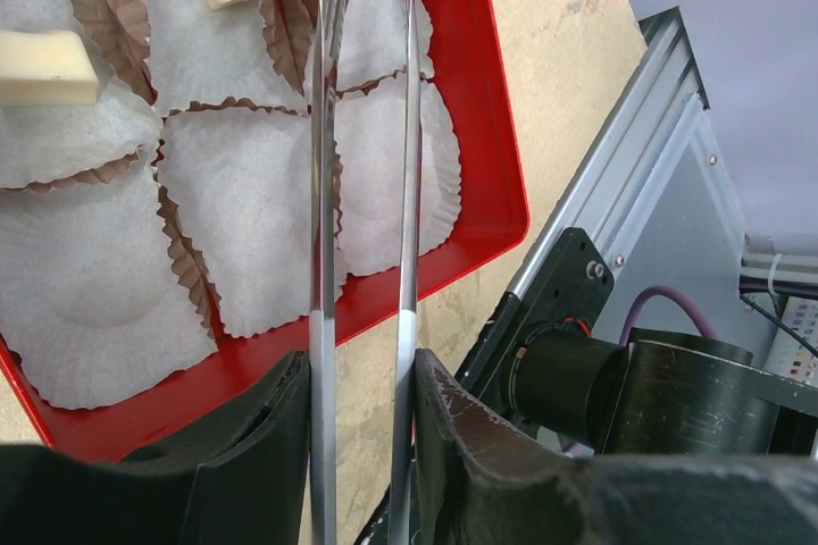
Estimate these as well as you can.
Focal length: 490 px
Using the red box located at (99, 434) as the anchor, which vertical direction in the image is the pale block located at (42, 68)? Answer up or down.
Up
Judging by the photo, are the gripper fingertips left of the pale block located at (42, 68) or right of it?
Right
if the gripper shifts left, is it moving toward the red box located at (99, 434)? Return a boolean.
True
